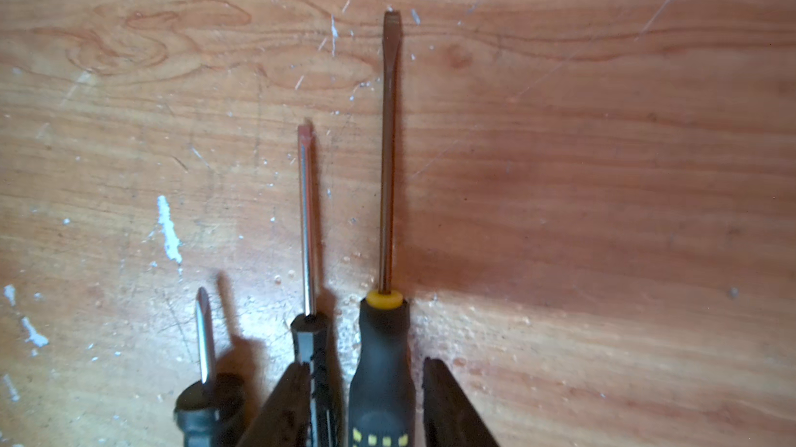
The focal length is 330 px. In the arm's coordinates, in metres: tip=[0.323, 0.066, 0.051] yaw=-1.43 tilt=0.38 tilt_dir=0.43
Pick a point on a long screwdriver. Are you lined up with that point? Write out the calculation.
Long screwdriver: pixel (380, 414)
Spot straight below the gripper: (375, 343)
Offset right in the image ≈ 0.002 m
Offset up in the image ≈ -0.021 m
Image right, in the arm's axes = (cos(yaw), sin(yaw)) = (cos(-1.43), sin(-1.43)) = (0.140, -0.990)
Image up, in the arm's axes = (-sin(yaw), cos(yaw)) = (0.990, 0.140)
Move = offset right * image right + offset up * image up = 0.002 * (0.140, -0.990) + (-0.021) * (0.990, 0.140) = (-0.021, -0.005) m
Goal = tip + move = (0.323, 0.066) + (-0.021, -0.005) = (0.302, 0.061) m
Distance to move = sqrt((-0.021)^2 + (-0.005)^2) = 0.022 m
Lined up (within 0.02 m)? 0.022 >= 0.02, so no
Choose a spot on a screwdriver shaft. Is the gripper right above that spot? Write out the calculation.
Screwdriver shaft: pixel (305, 127)
Spot straight below the gripper: (375, 343)
Offset right in the image ≈ -0.028 m
Offset up in the image ≈ 0.072 m
Image right, in the arm's axes = (cos(yaw), sin(yaw)) = (cos(-1.43), sin(-1.43)) = (0.140, -0.990)
Image up, in the arm's axes = (-sin(yaw), cos(yaw)) = (0.990, 0.140)
Move = offset right * image right + offset up * image up = -0.028 * (0.140, -0.990) + 0.072 * (0.990, 0.140) = (0.067, 0.038) m
Goal = tip + move = (0.323, 0.066) + (0.067, 0.038) = (0.390, 0.104) m
Distance to move = sqrt(0.067^2 + 0.038^2) = 0.077 m
Lined up (within 0.02 m)? 0.077 >= 0.02, so no
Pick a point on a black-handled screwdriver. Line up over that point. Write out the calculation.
Black-handled screwdriver: pixel (208, 404)
Spot straight below the gripper: (375, 343)
Offset right in the image ≈ -0.063 m
Offset up in the image ≈ -0.026 m
Image right, in the arm's axes = (cos(yaw), sin(yaw)) = (cos(-1.43), sin(-1.43)) = (0.140, -0.990)
Image up, in the arm's axes = (-sin(yaw), cos(yaw)) = (0.990, 0.140)
Move = offset right * image right + offset up * image up = -0.063 * (0.140, -0.990) + (-0.026) * (0.990, 0.140) = (-0.035, 0.059) m
Goal = tip + move = (0.323, 0.066) + (-0.035, 0.059) = (0.288, 0.125) m
Distance to move = sqrt((-0.035)^2 + 0.059^2) = 0.069 m
Lined up before the move (within 0.02 m)? 0.069 >= 0.02, so no
